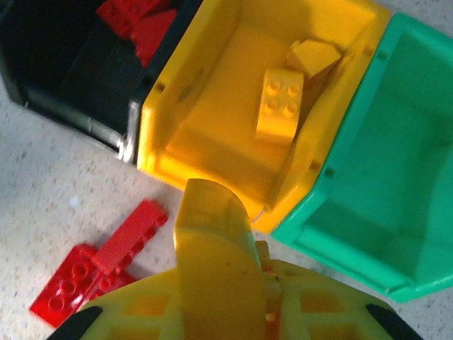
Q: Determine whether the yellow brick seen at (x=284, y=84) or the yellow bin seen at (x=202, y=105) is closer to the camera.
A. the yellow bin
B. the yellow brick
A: B. the yellow brick
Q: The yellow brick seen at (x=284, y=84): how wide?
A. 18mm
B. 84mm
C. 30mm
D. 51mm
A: C. 30mm
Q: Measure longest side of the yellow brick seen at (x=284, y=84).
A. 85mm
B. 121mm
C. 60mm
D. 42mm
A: C. 60mm
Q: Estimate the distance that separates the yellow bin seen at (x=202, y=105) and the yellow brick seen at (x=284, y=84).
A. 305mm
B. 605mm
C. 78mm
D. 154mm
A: C. 78mm
